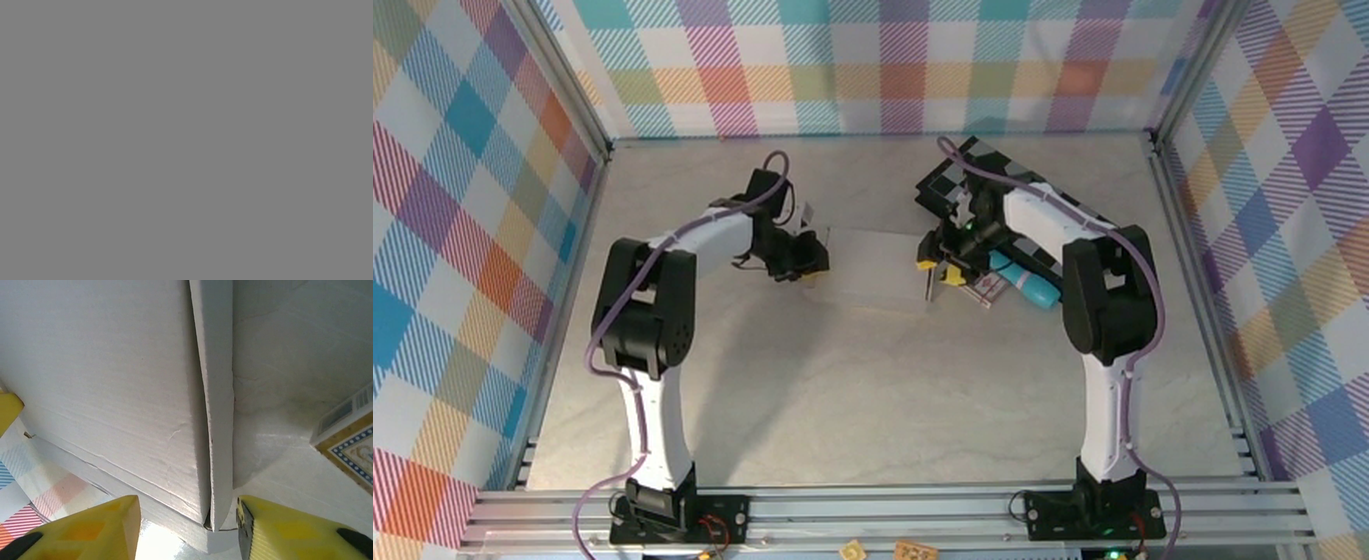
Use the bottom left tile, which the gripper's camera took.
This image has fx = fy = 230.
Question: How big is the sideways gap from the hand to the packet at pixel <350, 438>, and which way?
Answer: 52 millimetres right

